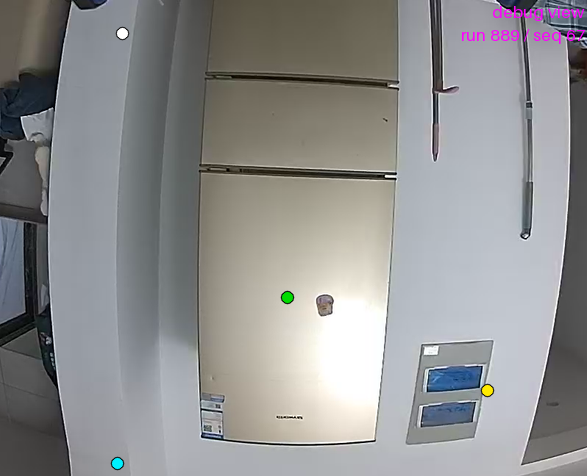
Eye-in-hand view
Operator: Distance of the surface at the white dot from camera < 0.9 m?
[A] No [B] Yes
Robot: A
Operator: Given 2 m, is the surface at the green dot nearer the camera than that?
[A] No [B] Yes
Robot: B
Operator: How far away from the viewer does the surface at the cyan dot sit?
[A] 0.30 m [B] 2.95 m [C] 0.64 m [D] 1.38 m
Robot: D
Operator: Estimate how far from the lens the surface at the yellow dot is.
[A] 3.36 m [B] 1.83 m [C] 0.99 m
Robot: B
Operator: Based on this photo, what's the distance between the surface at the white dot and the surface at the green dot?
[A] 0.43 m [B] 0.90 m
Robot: B
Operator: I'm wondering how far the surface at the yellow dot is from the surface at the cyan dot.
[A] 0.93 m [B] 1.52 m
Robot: B
